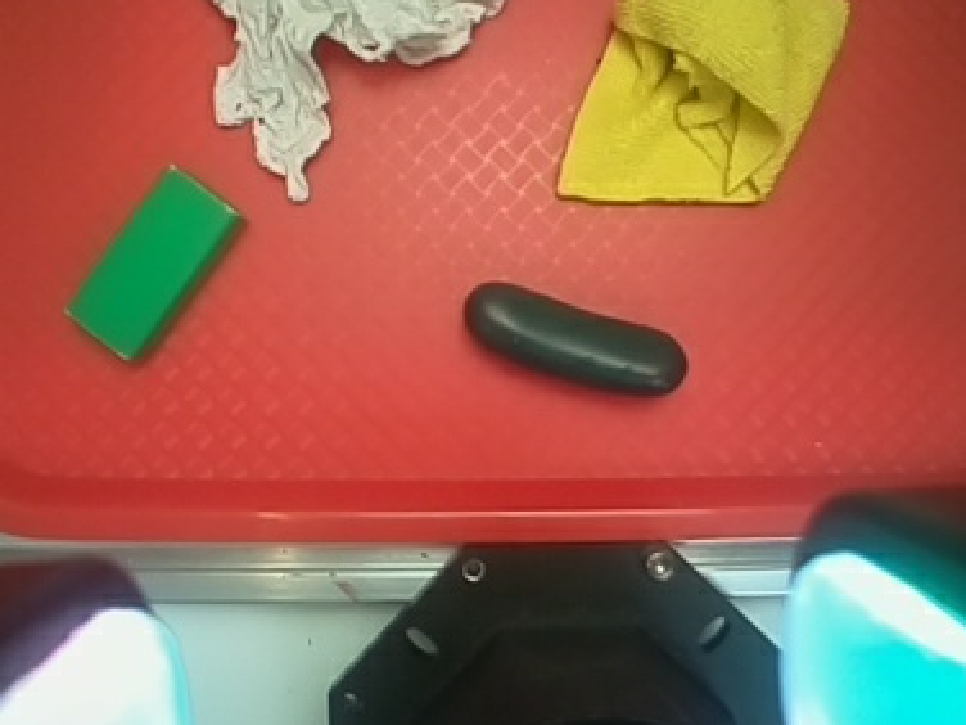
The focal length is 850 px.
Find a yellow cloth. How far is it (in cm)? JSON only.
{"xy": [725, 42], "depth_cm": 25.7}
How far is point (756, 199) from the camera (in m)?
0.288
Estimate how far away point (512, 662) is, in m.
0.245
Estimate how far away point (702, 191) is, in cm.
28.8
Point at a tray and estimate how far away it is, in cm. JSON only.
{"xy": [890, 325], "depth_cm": 29.2}
